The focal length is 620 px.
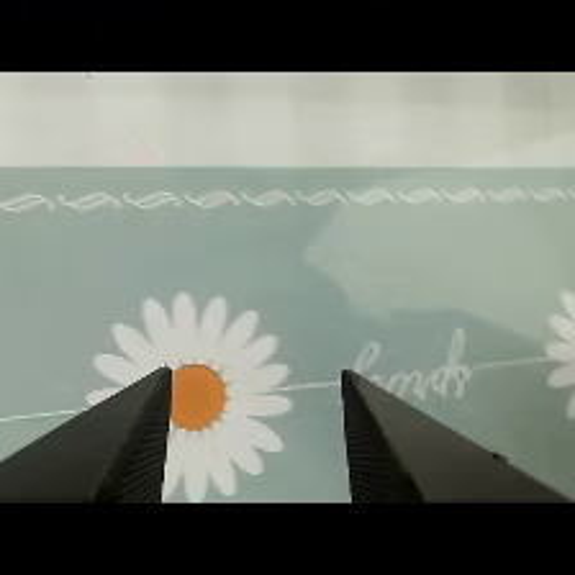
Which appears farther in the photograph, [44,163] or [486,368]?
[486,368]

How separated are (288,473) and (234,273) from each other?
12.6 centimetres

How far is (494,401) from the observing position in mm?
422

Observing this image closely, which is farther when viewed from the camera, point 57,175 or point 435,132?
point 435,132

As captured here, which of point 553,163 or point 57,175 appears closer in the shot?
point 57,175

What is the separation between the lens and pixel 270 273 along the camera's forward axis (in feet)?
1.215

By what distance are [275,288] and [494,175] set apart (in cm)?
17.7

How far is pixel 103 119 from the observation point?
0.339 metres

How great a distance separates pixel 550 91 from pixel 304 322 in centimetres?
24.8

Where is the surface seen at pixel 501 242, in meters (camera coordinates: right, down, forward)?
(0.161, -0.038, 0.424)

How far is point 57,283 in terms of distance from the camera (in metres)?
0.331

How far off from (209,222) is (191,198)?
0.055 feet

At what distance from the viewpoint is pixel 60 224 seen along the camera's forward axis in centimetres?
33.2

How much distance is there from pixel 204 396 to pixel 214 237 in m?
0.093

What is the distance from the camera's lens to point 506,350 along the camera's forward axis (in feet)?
1.394

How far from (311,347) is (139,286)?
4.35 inches

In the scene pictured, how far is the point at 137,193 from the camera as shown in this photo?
34.5 centimetres

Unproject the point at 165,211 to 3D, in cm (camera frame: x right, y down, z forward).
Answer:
(-5.8, -4.9, 35.0)

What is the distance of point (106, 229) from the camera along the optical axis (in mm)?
340

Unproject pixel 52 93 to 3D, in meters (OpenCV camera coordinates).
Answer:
(-0.116, -0.110, 0.331)

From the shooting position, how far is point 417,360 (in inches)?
15.84
